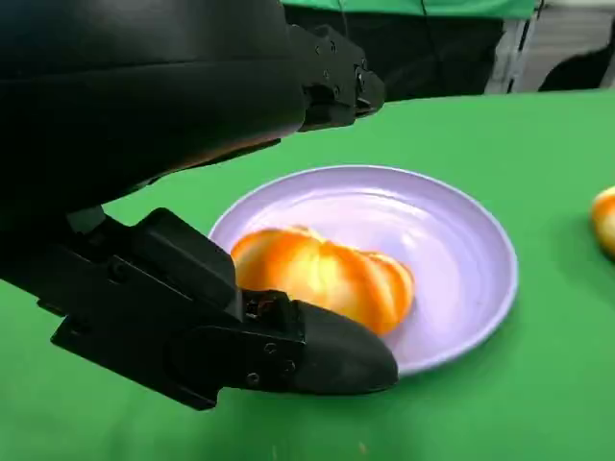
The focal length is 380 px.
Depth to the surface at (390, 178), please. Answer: 31.9 cm
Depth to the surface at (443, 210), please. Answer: 29.6 cm
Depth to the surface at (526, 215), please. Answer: 30.4 cm
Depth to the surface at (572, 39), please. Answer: 86.6 cm
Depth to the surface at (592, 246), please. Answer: 27.0 cm
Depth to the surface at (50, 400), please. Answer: 19.6 cm
